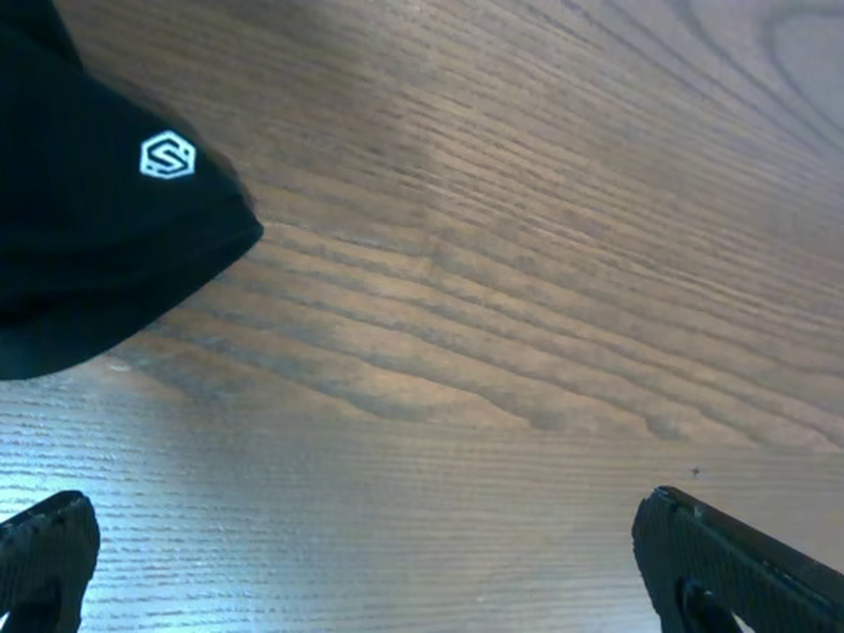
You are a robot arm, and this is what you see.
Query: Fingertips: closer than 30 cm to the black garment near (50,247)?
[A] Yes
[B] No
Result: [A]
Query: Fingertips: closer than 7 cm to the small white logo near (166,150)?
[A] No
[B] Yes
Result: [A]
